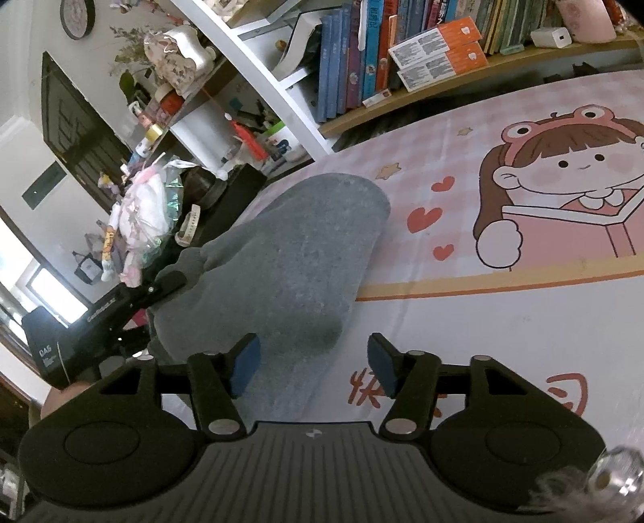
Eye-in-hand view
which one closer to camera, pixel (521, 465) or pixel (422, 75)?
pixel (521, 465)

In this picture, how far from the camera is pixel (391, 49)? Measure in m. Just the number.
0.35

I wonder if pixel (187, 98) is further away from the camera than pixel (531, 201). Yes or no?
yes

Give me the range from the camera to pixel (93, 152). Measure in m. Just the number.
1.51

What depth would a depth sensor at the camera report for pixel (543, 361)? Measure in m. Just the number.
0.11

